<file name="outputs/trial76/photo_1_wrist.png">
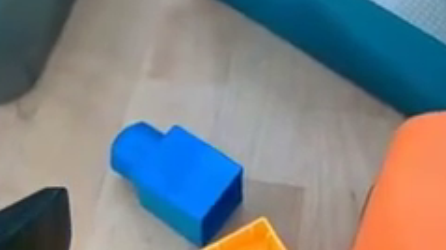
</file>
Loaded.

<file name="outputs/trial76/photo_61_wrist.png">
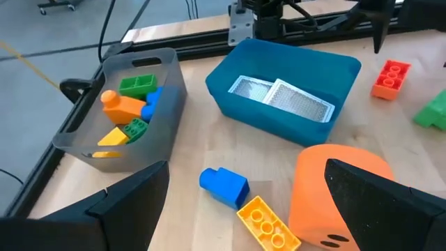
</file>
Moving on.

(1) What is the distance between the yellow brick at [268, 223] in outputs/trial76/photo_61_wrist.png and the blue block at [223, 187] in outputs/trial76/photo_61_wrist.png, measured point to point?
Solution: Best guess: 2.4 in.
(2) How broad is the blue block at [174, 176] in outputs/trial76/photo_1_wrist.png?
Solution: 1.5 in
